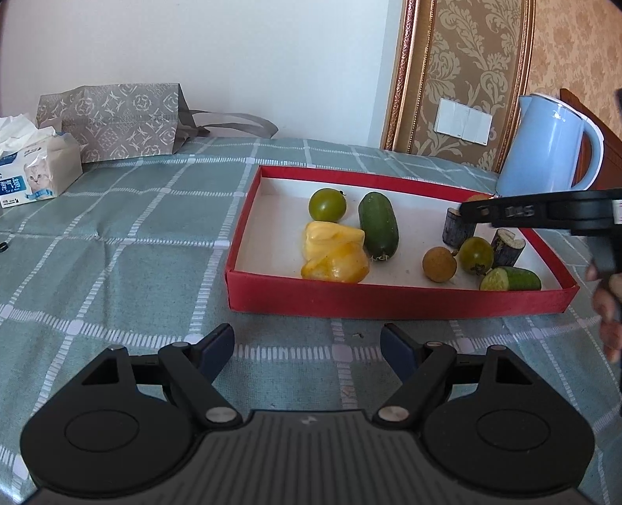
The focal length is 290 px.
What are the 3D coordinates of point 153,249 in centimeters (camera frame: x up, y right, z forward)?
(0.3, -13.4, 22.6)

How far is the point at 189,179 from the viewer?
1.147 ft

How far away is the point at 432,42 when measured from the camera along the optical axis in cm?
51.3

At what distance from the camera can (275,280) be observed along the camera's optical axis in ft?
0.55

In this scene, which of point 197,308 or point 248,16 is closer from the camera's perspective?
point 197,308

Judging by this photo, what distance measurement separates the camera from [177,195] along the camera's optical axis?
31.2 centimetres

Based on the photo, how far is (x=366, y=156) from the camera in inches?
20.65

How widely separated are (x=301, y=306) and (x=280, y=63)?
655mm

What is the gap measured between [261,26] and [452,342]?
738mm

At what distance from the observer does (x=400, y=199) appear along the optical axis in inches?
13.31

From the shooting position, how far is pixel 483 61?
0.54 m

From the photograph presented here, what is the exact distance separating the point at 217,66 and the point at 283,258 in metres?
0.62

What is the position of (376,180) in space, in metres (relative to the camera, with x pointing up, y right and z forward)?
(0.084, 0.076, 0.330)

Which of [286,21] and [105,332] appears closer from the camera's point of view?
[105,332]

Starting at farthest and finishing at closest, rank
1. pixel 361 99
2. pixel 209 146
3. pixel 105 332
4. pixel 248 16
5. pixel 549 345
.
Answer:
1. pixel 361 99
2. pixel 248 16
3. pixel 209 146
4. pixel 549 345
5. pixel 105 332

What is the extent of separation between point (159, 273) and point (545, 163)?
1.988 feet

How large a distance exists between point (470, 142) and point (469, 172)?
180 millimetres

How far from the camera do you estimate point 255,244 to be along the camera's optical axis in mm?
245

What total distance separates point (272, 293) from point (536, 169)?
1.733 ft

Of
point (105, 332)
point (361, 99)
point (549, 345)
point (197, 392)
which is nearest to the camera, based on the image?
point (197, 392)

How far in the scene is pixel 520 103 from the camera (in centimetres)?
41.1

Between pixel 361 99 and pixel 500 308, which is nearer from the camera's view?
pixel 500 308

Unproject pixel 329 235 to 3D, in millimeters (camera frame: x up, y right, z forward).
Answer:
(13, 13, 220)
